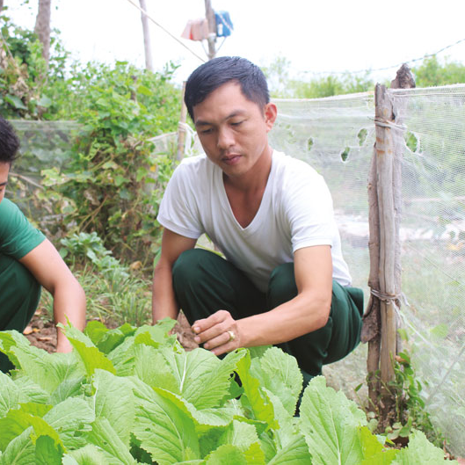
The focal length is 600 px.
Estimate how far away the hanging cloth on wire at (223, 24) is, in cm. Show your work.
Opposite edges: (223, 10), (225, 37)
True span ≈ 29.7 cm
Apparent span = √((225 − 223)² + (37 − 10)²) = 27 px
Distance = focal length × true span / apparent span = 600 × 29.7 / 27 = 660.0 cm
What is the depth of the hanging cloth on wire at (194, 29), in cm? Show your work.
Opposite edges: (181, 34), (208, 34)
True span ≈ 29.1 cm
Apparent span = 208 − 181 = 27 px
Distance = focal length × true span / apparent span = 600 × 29.1 / 27 = 646.7 cm
